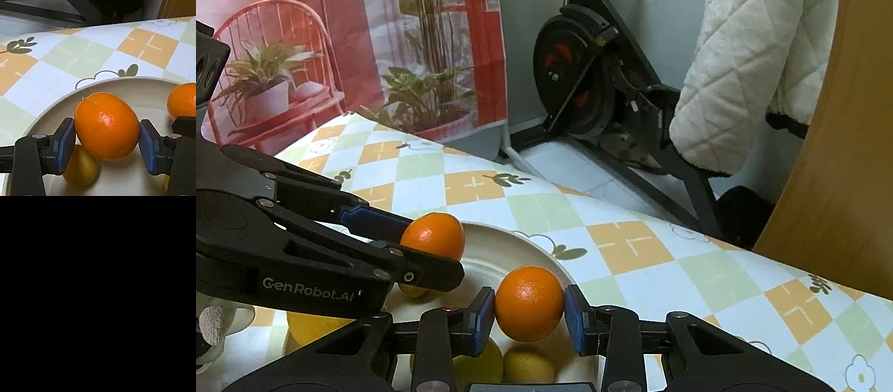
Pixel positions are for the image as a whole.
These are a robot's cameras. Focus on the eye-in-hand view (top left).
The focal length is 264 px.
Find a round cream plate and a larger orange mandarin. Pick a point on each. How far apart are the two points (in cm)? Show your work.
Round cream plate: at (55, 109), depth ≈ 18.6 cm
Larger orange mandarin: at (106, 125), depth ≈ 13.8 cm
Offset across the image ≈ 3.7 cm
Depth offset = 18.6 - 13.8 = 4.8 cm
Total distance = √(offset across the image² + depth offset²) = √(3.7² + 4.8²) = 6.1 cm
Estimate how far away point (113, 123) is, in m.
0.139
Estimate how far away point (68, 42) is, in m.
0.277
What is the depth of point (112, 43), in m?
0.285
